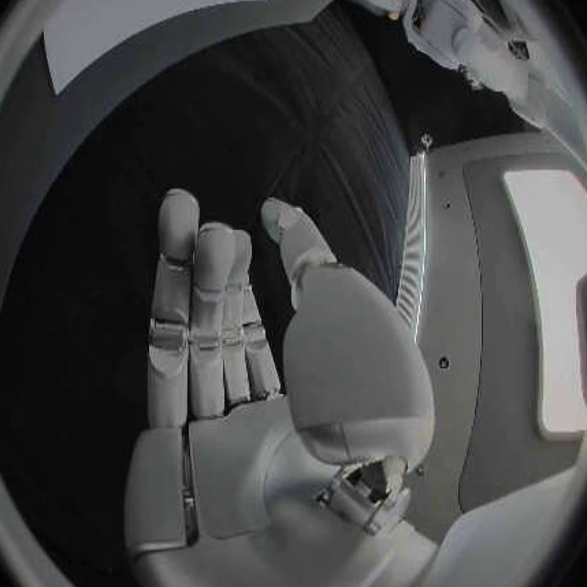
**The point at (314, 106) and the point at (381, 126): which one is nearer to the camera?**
The nearer one is the point at (314, 106).

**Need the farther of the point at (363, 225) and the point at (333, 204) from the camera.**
Farther: the point at (363, 225)

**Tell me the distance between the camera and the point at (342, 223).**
Roughly 93.9 centimeters from the viewpoint.

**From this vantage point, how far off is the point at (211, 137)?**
Looks like 47.0 centimeters.

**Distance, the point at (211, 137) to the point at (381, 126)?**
170.5 centimeters

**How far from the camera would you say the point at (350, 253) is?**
98.4 centimeters, roughly.

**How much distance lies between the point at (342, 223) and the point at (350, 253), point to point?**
My estimate is 14.1 centimeters.

